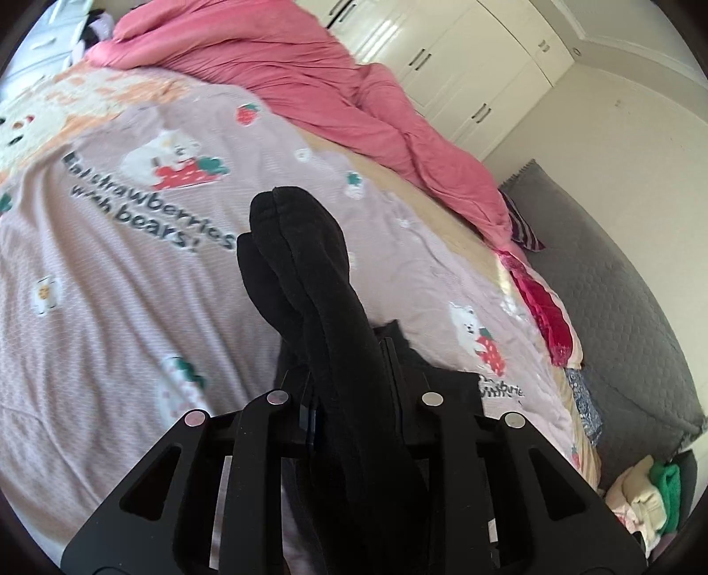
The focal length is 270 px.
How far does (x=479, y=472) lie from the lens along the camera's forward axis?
0.05 m

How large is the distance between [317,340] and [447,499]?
0.220ft

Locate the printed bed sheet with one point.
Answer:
[111, 288]

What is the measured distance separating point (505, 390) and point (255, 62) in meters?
1.00

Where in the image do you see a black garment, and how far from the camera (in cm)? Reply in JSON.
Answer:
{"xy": [310, 266], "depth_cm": 10.4}

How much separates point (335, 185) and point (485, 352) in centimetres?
41.9

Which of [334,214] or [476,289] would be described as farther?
[476,289]

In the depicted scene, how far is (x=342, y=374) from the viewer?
0.265ft

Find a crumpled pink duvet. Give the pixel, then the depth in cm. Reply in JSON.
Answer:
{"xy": [332, 75], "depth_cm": 75.1}

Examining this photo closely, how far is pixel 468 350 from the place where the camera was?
43.0 cm

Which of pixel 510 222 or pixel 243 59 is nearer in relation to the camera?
pixel 243 59

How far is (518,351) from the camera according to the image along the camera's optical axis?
56.4 cm

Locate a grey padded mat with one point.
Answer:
[620, 288]

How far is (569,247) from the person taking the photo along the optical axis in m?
1.22

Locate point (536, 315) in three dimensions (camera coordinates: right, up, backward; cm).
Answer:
(74.4, -13.5, -92.1)

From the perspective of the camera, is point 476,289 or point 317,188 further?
point 476,289

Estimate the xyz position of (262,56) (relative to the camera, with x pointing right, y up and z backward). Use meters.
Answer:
(-0.259, 0.639, -0.541)

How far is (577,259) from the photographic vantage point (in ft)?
3.77

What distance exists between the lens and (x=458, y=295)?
0.53 m

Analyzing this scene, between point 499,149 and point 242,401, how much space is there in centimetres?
304.2

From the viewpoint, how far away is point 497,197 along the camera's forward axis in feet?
3.46
